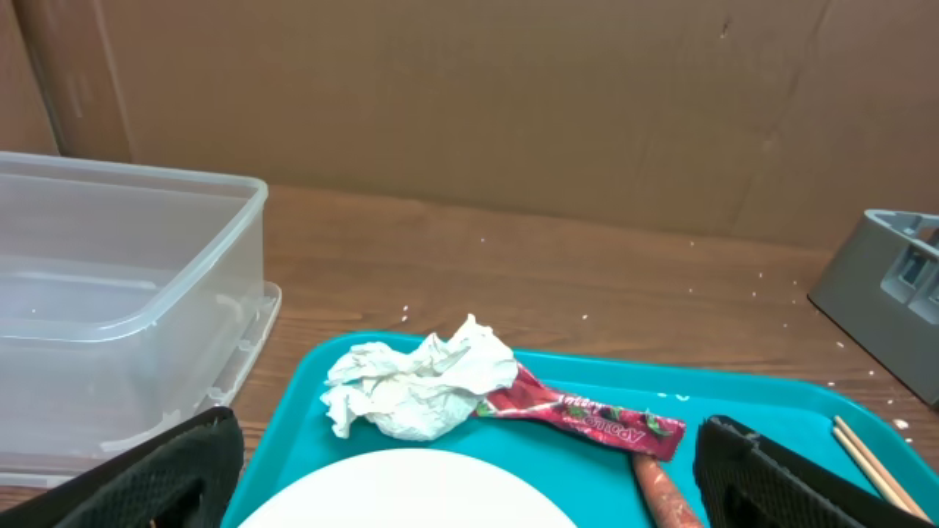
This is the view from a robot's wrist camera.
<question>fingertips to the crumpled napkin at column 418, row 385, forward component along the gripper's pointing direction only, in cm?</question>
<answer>~14.7 centimeters</answer>
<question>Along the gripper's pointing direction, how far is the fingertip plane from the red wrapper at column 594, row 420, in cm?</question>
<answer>~14.8 centimeters</answer>
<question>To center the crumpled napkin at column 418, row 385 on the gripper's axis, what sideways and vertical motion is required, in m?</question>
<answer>0.030 meters left / 0.112 meters down</answer>
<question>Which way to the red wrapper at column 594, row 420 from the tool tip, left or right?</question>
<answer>right</answer>
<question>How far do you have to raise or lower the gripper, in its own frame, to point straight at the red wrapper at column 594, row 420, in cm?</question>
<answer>14.0 centimeters down</answer>
